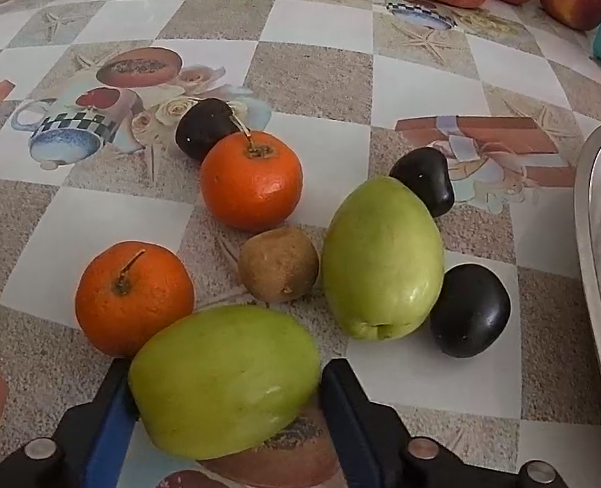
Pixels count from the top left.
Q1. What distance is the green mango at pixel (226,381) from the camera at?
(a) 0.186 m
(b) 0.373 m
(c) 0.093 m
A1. c

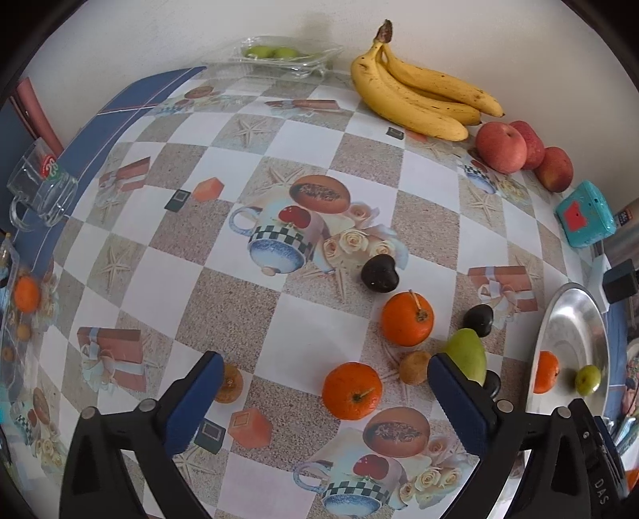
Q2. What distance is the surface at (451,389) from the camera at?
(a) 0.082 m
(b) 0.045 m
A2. a

